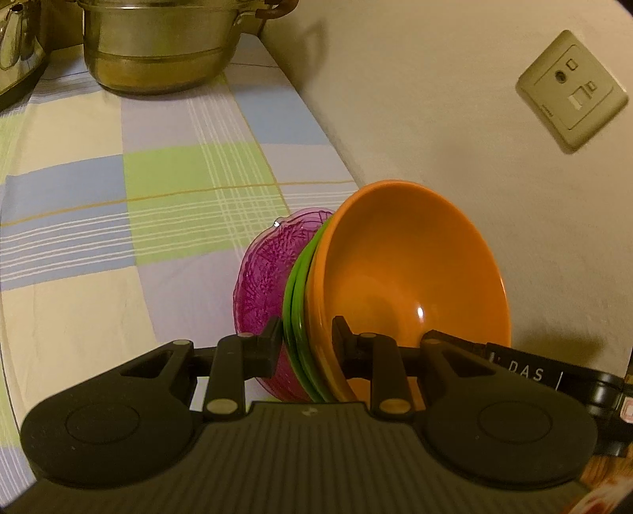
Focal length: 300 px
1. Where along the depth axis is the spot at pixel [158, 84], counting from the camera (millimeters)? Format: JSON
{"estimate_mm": 325}
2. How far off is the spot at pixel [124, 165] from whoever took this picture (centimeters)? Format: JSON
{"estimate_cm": 28.5}
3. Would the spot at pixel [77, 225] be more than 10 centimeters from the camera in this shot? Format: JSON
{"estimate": true}
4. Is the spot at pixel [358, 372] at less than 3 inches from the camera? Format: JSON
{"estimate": false}
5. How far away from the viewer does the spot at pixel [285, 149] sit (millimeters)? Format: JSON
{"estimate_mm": 392}
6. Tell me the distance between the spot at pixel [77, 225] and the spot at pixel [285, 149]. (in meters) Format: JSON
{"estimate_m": 0.281}
